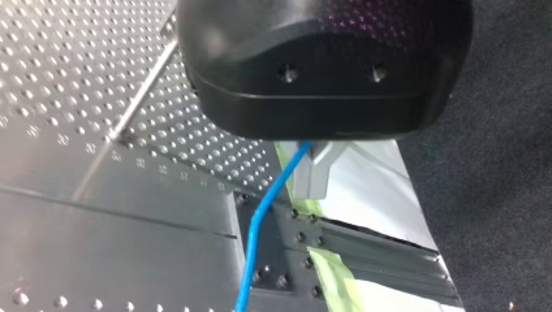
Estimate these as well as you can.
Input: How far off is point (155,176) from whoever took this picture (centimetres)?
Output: 33 cm
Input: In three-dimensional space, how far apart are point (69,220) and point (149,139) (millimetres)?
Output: 114 mm
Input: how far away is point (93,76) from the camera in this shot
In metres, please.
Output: 0.36 m
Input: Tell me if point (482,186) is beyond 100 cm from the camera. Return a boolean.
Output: false
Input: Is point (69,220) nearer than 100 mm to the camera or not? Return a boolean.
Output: false
